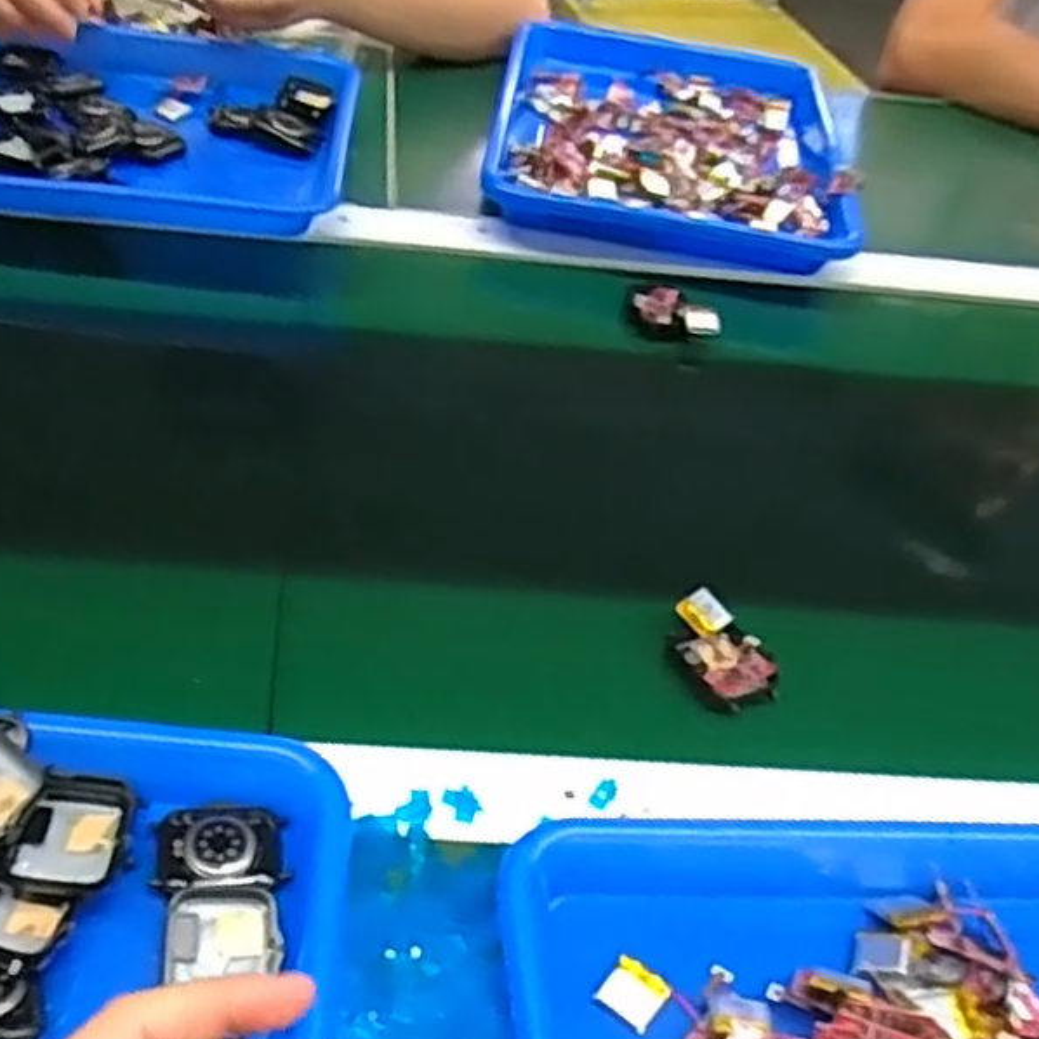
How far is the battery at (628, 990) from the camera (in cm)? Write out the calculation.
Edge pixels: (607, 974), (659, 1014)
True size ≈ 2.3 cm
Size in the image = √((659 - 607)² + (1014 - 974)²) = 66 px
Focal length ≈ 1110 px
Depth = focal length · true size / size in the image = 1110 · 2.3 / 66 = 38.7 cm
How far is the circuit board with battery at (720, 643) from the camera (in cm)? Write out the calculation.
Edge pixels: (675, 605), (771, 701)
True size ≈ 6.0 cm
Size in the image = √((771 - 675)² + (701 - 605)²) = 136 px
Depth = focal length · true size / size in the image = 1110 · 6.0 / 136 = 49.0 cm
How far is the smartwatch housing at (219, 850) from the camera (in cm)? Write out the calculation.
Edge pixels: (156, 850), (282, 850)
True size ≈ 4.6 cm
Size in the image = 282 - 156 = 126 px
Depth = focal length · true size / size in the image = 1110 · 4.6 / 126 = 40.5 cm
